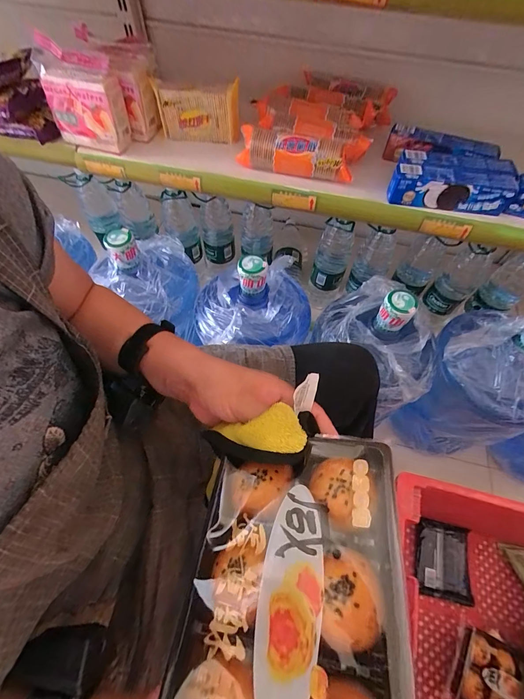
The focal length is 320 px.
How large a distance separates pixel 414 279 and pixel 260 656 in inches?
33.20

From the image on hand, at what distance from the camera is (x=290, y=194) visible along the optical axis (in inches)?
25.42

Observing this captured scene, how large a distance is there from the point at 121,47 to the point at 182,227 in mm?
328

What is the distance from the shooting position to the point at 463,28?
1.720 ft

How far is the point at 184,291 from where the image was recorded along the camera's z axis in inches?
28.47

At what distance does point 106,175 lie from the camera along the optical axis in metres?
0.704

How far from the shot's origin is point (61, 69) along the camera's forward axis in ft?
1.884

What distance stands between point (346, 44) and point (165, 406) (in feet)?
2.640

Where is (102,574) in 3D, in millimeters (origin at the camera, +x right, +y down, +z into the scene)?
(-152, 215, 304)

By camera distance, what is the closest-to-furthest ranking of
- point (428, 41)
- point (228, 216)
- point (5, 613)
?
point (5, 613) → point (428, 41) → point (228, 216)

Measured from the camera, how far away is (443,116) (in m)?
0.849

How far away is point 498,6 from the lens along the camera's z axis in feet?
1.351

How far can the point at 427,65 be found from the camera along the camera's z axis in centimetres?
67.5

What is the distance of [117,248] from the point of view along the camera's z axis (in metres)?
0.615

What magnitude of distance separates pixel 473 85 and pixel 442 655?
4.163 ft

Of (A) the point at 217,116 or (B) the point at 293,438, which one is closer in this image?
(B) the point at 293,438

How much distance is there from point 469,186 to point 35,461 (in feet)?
2.426

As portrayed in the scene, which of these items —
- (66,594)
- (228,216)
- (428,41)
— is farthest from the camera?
(228,216)

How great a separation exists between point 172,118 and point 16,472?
0.728m

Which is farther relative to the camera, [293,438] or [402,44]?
[402,44]

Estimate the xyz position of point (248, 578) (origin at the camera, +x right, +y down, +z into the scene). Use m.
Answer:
(-0.009, 0.153, 0.212)

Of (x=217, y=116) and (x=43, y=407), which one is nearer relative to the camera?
(x=43, y=407)

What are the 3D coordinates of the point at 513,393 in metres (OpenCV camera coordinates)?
(0.476, 0.084, 0.602)
